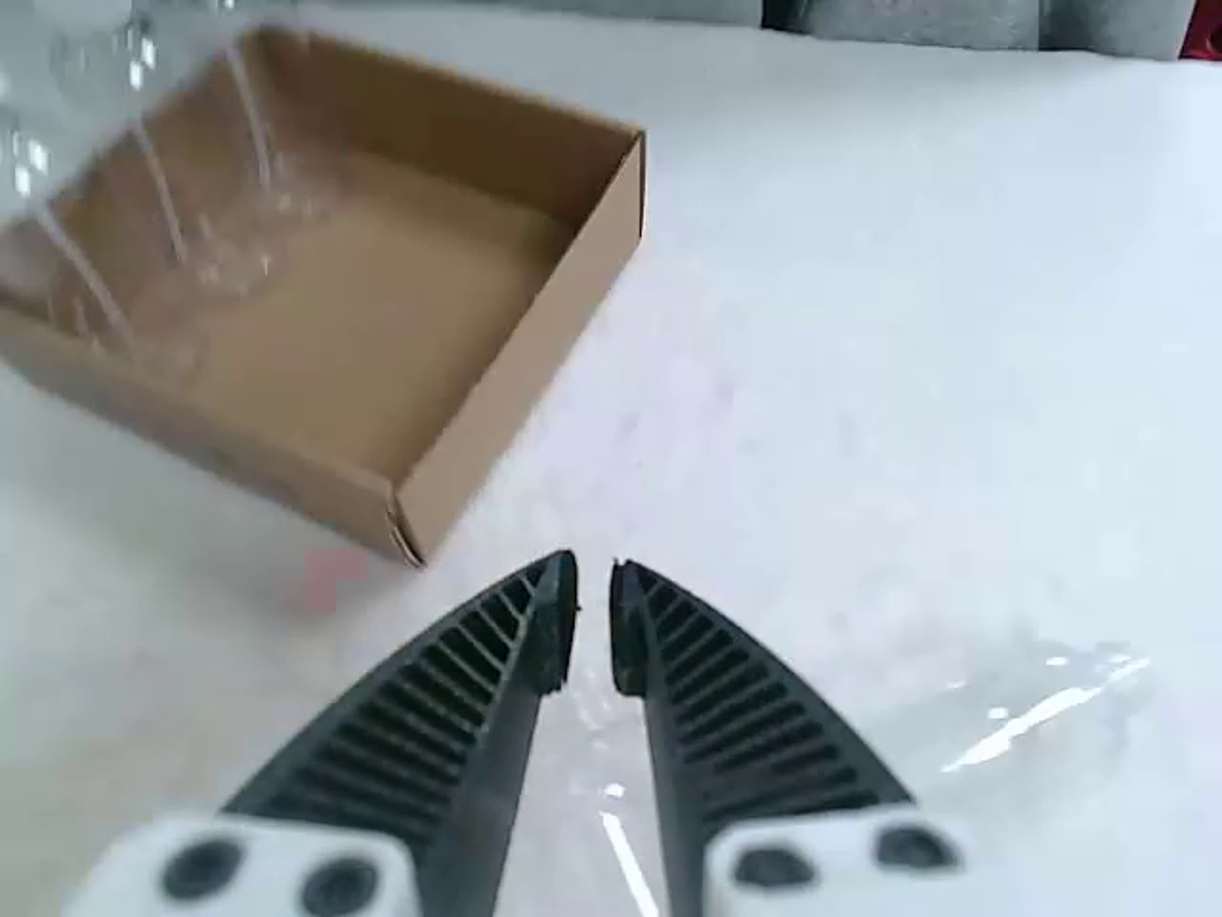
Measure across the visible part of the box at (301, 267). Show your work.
Actual span ~ 17.5 cm
Endpoints: (204, 467), (403, 60)
Span in the image = sqrt((403 - 204)**2 + (467 - 60)**2) = 453 px
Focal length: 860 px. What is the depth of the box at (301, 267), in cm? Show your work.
Distance from the camera = focal length * actual span / span in the image = 860 * 17.5 / 453 = 33.2 cm
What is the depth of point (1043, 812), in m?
0.250
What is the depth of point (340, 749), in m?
0.090
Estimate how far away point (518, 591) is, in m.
0.127
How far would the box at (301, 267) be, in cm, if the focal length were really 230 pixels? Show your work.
Distance from the camera = focal length * actual span / span in the image = 230 * 17.5 / 453 = 8.9 cm
